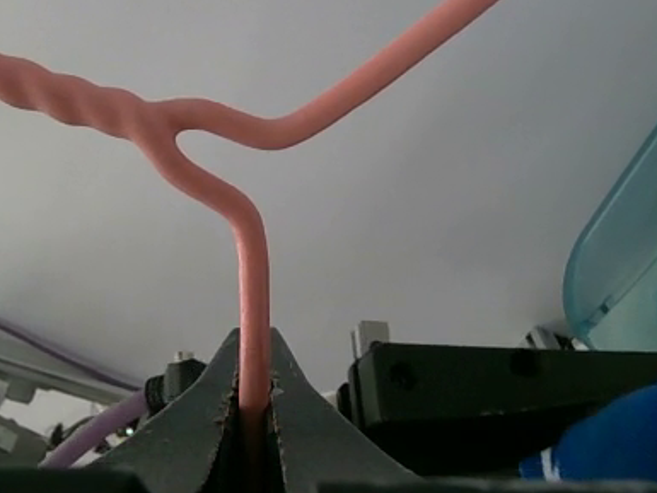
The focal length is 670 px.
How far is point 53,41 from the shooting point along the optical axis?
23.48 inches

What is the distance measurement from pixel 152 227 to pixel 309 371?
27.4 centimetres

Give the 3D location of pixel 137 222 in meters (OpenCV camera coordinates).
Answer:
(-0.209, -0.026, 0.713)

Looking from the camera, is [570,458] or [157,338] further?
[157,338]

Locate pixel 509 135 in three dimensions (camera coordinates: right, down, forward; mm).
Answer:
(178, -111, 683)

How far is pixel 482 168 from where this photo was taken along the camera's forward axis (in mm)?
702

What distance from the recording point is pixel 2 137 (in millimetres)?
646

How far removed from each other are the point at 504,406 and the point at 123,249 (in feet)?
2.031

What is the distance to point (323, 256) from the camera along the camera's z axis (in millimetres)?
749

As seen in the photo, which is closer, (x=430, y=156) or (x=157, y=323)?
(x=430, y=156)

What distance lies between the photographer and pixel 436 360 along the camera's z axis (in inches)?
7.30

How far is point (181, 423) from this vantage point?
3.54 inches

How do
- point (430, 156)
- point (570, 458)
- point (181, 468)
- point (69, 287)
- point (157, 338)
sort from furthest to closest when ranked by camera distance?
point (157, 338), point (69, 287), point (430, 156), point (570, 458), point (181, 468)

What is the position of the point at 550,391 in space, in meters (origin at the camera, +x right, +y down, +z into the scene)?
(0.057, 0.038, 0.179)

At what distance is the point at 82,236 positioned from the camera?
0.717 metres

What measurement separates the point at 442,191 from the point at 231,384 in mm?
626

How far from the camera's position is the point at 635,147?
703mm

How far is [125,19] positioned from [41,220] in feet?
0.807

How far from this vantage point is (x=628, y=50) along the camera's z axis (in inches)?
25.32

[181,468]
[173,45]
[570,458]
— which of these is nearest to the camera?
[181,468]

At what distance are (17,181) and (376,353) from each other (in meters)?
0.602

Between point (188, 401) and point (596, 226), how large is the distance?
2.087 feet

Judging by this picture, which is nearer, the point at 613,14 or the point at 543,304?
the point at 613,14
